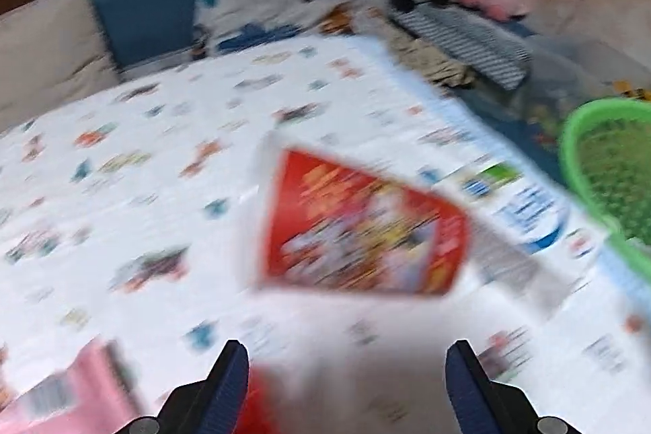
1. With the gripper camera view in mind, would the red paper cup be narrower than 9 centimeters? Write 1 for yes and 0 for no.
1
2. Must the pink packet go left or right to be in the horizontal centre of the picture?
right
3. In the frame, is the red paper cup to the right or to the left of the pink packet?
right
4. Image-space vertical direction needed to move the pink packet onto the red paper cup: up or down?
up
